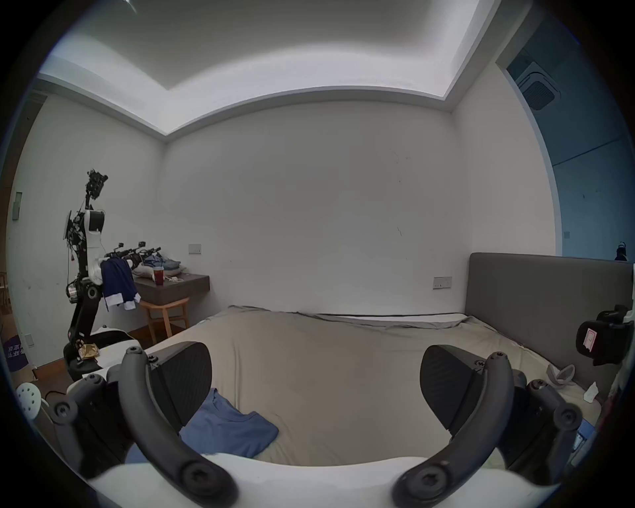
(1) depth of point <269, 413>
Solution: 0.44 meters
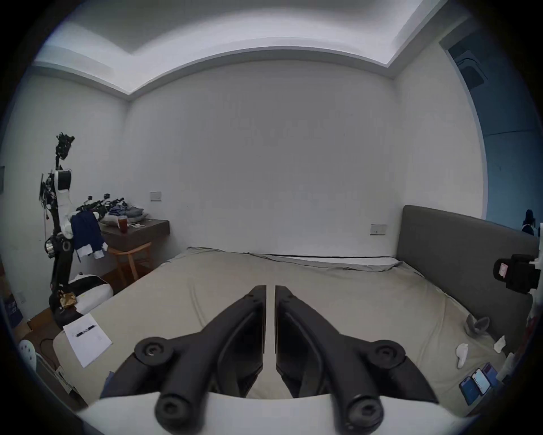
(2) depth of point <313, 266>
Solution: 1.15 meters
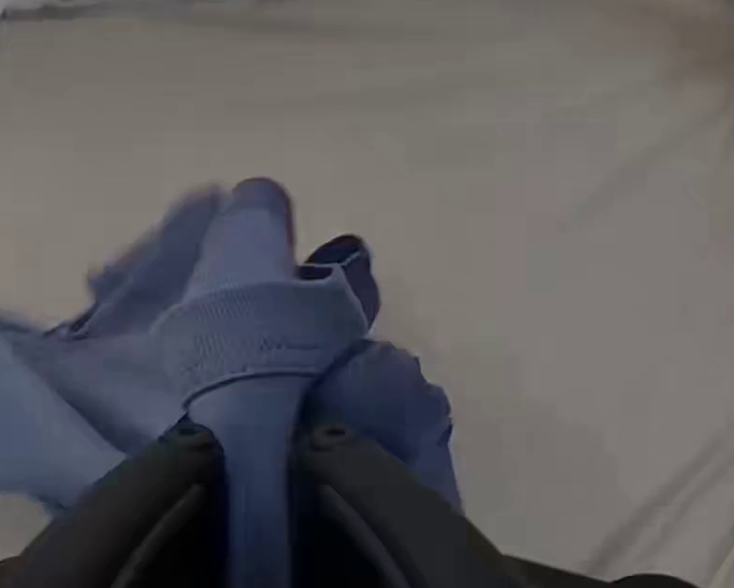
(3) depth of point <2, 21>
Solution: 0.88 meters
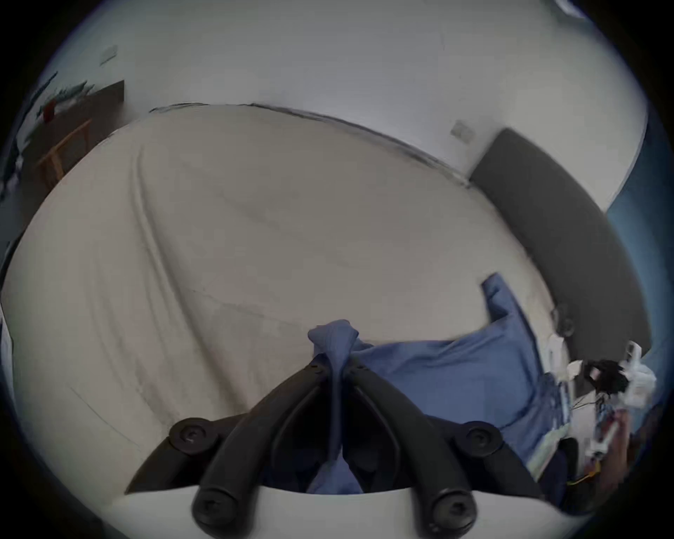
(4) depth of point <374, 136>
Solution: 0.87 meters
